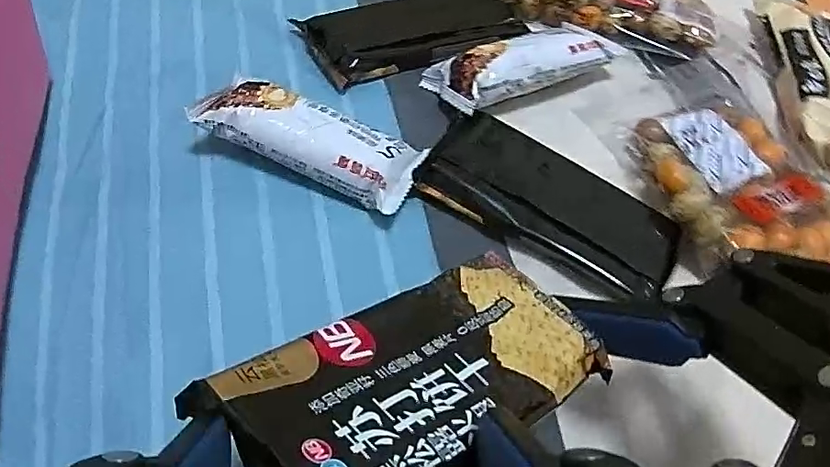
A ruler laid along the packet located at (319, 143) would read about 98 mm.
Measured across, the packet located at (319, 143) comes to 31 mm.
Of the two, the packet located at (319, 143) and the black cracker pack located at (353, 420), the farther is the packet.
